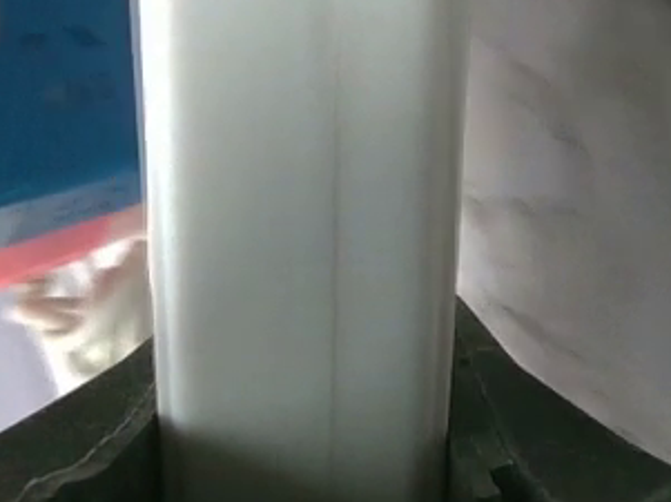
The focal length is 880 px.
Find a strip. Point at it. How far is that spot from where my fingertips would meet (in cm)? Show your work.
Where the fingertips would meet: pixel (334, 315), depth ~ 14.9 cm
Strip: pixel (310, 105), depth ~ 7.8 cm
Forward = object depth - fingertip depth = 7.8 - 14.9 = -7.1 cm
Right of the fingertips ~ 0.1 cm
Down from the fingertips ~ -2.7 cm
Total distance = sqrt(forward**2 + right**2 + down**2) = sqrt((-7.1)**2 + 0.1**2 + (-2.7)**2) = 7.6 cm
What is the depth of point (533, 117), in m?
0.171
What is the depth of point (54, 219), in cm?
23.0
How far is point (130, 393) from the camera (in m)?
0.097
